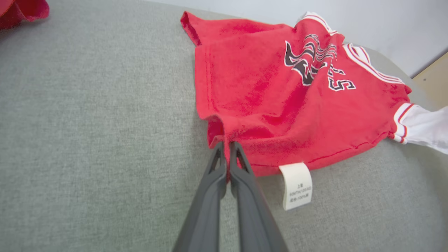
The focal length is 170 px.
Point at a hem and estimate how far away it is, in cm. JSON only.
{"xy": [202, 84], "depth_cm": 17.0}
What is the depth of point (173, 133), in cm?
13.7
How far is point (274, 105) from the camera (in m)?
0.176
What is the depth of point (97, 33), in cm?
19.0
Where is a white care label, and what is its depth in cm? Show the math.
Location: (296, 186)
Edge pixels: (294, 163), (298, 206)
Size in pixels = √((298 - 294)² + (206 - 163)²) = 43 px
True size ≈ 2.8 cm
Distance from the camera = focal length · true size / size in pixels = 170 · 2.8 / 43 = 11.1 cm
